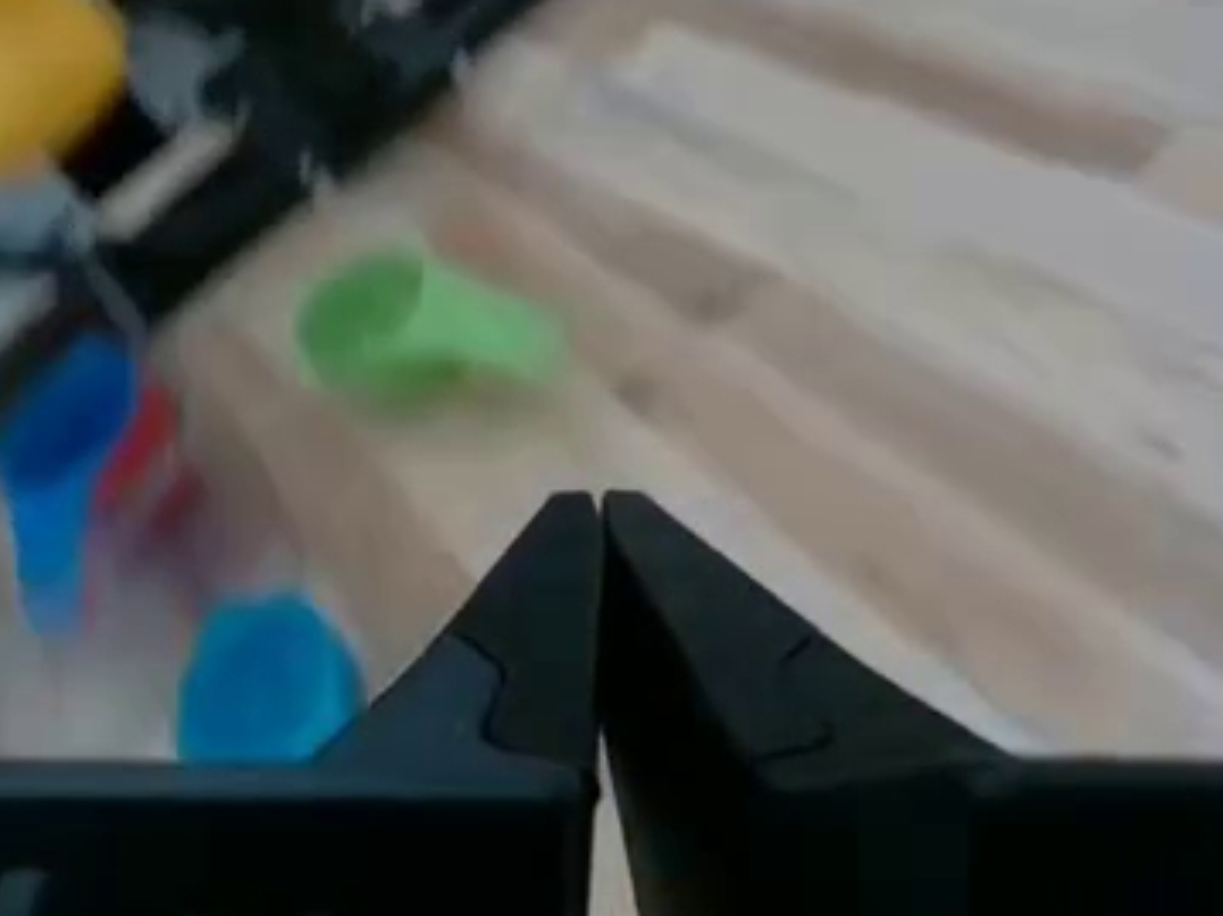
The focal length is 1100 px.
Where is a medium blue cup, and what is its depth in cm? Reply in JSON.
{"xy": [277, 682], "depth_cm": 41.3}
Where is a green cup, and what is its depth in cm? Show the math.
Position in the image: (403, 328)
Edges: (414, 248), (438, 389)
Size in the image = sqrt((438 - 414)^2 + (389 - 248)^2) = 143 px
Physical size: about 6.4 cm
Depth = focal length * physical size / size in the image = 1100 * 6.4 / 143 = 49.2 cm
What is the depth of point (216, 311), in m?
0.620
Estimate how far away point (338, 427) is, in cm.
51.0
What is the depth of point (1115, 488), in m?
0.326
